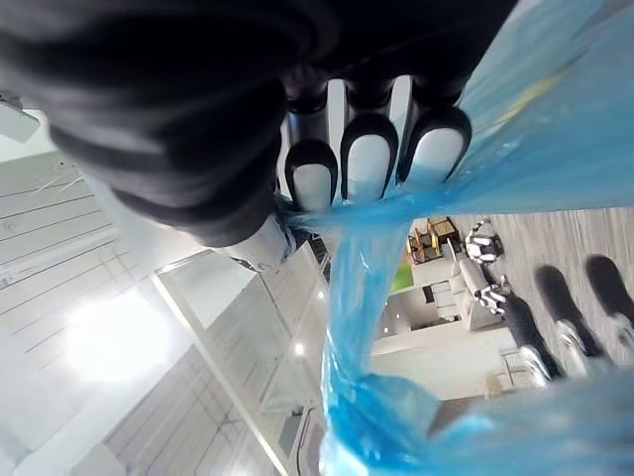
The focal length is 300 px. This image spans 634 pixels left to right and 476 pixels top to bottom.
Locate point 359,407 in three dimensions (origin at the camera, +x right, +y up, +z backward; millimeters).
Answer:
(24, -74, -139)

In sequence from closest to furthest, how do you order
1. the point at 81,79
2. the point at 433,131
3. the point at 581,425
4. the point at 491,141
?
1. the point at 81,79
2. the point at 433,131
3. the point at 491,141
4. the point at 581,425

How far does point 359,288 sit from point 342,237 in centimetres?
2.1

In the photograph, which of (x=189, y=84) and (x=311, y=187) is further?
(x=311, y=187)

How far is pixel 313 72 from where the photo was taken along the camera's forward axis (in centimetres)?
6.1

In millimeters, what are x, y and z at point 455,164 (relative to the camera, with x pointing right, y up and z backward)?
(51, 29, -104)

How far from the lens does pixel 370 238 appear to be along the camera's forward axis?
112mm

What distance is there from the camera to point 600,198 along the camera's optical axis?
0.319 feet

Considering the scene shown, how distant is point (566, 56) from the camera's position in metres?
0.14

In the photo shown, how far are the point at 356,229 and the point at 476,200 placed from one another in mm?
46

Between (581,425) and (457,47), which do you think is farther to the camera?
(581,425)

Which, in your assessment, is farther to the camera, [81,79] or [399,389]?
[399,389]

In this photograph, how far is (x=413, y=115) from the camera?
8.8cm

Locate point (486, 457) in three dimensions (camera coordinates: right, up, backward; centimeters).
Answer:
(9.6, -11.2, -15.8)

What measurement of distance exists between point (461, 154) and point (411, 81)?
34 millimetres

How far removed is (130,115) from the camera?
0.04 meters

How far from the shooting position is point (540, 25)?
15.6 cm

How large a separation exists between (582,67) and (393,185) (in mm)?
120

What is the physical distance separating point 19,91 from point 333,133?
0.08 meters

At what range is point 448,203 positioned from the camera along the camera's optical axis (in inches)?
4.40

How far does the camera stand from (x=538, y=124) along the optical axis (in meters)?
0.12

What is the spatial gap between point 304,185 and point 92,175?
61mm

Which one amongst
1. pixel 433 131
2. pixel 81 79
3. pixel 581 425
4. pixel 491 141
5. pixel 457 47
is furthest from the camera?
pixel 581 425
